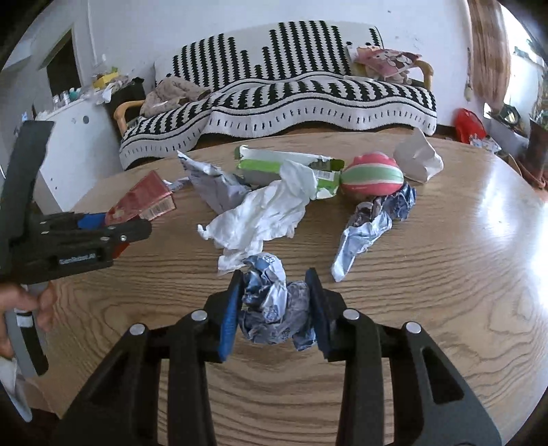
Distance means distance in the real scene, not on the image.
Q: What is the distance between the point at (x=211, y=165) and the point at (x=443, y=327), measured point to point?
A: Around 26.6 centimeters.
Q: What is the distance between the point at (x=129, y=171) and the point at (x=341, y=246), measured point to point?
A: Around 53.5 centimeters.
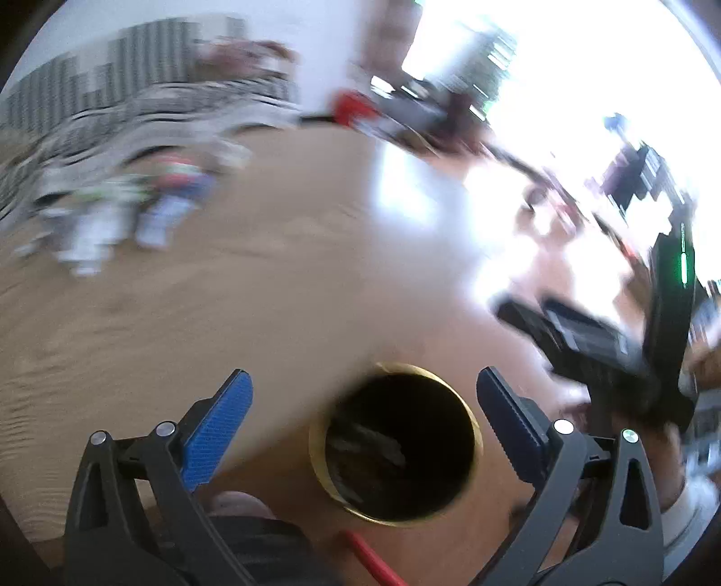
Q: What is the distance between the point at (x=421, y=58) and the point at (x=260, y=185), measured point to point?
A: Around 283.0 centimeters.
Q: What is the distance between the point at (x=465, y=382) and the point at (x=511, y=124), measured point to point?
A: Around 298.0 centimeters.
